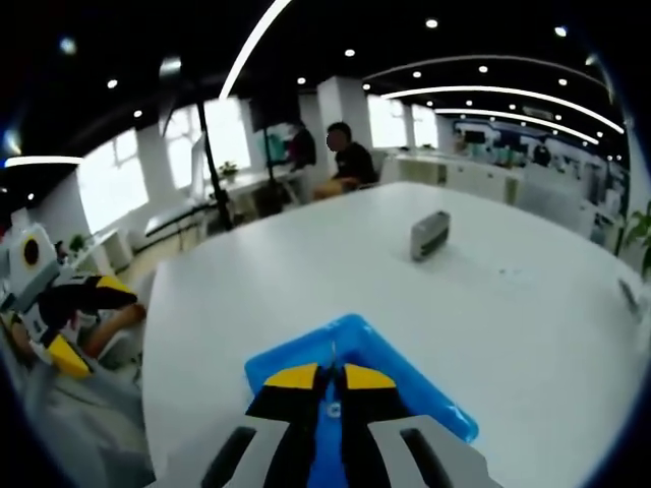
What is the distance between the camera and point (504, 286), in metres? 0.277
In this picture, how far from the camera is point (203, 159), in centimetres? 58.0
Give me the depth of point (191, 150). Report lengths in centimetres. 74.7
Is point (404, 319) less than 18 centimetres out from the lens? no
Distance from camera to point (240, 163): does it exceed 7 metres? no
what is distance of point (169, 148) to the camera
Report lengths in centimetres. 265.5
